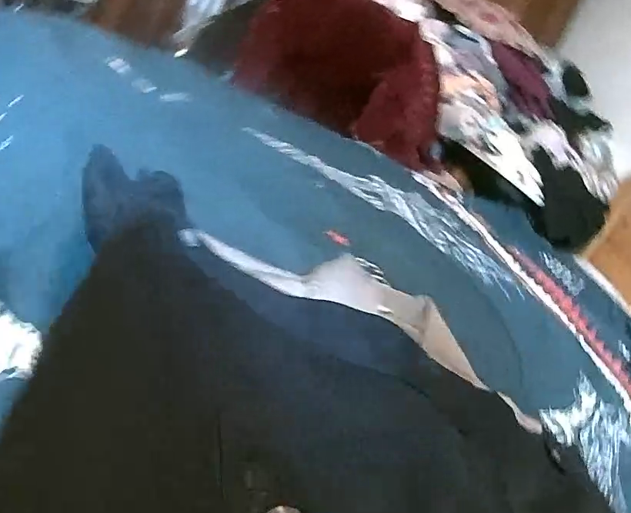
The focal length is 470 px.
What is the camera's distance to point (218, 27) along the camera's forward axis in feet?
4.854

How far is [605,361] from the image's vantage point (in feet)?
2.488

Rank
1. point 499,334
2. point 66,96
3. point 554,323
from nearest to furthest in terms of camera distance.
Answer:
1. point 66,96
2. point 499,334
3. point 554,323

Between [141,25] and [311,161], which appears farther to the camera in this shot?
[141,25]

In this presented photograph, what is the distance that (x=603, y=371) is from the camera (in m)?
0.724

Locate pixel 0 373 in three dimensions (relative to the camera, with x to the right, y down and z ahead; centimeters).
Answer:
(-14.0, 5.0, 17.3)

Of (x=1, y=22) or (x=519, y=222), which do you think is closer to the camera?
(x=1, y=22)

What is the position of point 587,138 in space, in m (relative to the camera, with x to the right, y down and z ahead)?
(1.078, -0.479, 1.588)

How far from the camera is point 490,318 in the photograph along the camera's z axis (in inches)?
24.41

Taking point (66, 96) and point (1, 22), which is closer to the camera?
point (66, 96)

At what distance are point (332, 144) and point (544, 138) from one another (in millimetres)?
978

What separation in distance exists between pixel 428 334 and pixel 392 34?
4.116 feet

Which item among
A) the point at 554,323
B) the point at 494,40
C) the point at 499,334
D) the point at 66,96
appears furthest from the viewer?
the point at 494,40

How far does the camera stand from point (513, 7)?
197.0cm

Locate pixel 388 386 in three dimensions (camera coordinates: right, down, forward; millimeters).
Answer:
(53, 88, 319)

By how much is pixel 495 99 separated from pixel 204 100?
1.301 m

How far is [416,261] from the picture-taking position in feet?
2.123

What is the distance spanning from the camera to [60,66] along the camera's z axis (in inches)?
22.38

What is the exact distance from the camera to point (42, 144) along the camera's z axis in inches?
14.30

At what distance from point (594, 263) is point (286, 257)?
1438 millimetres

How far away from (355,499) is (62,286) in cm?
20.1

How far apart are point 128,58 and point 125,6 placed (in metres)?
1.116

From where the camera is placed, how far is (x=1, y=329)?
0.194m
